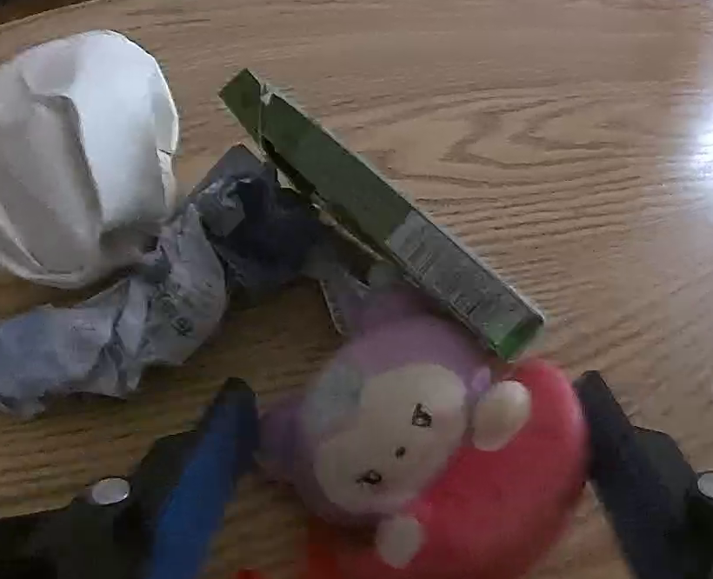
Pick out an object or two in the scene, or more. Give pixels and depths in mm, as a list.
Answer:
- worktop (623,99): 259 mm

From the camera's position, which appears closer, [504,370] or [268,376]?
[504,370]

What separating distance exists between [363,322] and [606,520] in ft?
0.288

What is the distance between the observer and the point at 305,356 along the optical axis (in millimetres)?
152

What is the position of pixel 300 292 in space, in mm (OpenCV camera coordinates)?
(-17, 1, 164)

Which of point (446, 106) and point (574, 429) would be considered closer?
point (574, 429)

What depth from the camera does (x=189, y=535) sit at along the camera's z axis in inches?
3.14

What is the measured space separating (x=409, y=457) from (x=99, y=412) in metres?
0.089

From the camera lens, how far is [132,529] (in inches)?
2.89

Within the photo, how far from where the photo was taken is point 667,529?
66 millimetres

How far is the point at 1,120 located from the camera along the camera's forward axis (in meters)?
0.112

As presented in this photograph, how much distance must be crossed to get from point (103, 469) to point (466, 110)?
0.205m

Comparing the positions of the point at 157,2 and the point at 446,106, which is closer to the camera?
the point at 446,106

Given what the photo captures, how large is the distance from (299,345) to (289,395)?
16mm

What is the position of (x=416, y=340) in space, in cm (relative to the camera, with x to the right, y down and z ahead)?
(1.2, 1.1, 11.1)

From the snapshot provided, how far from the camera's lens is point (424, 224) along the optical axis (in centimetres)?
11.1

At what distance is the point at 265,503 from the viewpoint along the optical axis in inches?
4.96

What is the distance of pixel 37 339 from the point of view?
122 mm
